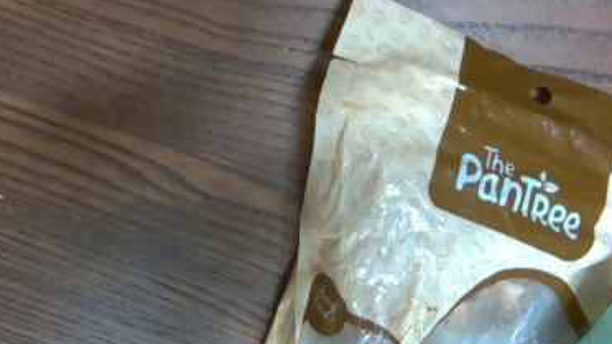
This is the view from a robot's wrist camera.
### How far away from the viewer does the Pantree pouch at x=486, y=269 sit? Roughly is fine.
Around 19 cm.

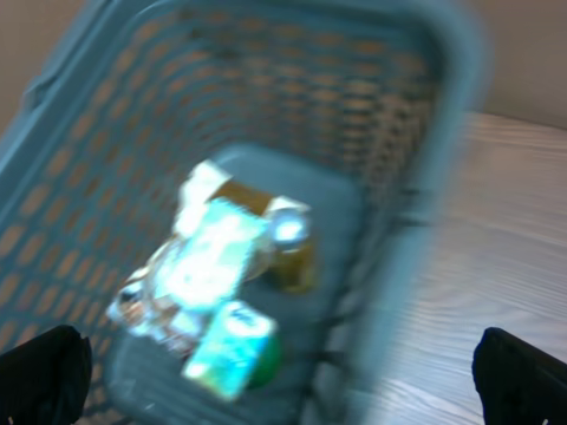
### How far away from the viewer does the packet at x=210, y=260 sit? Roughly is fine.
Around 42 cm.

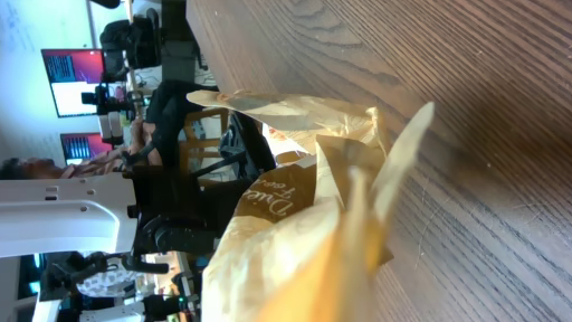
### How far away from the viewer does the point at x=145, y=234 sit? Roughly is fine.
Around 36 cm.

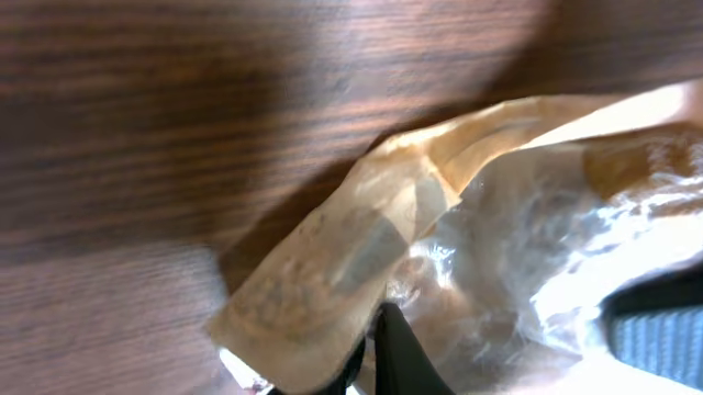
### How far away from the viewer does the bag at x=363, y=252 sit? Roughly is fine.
Around 9 cm.

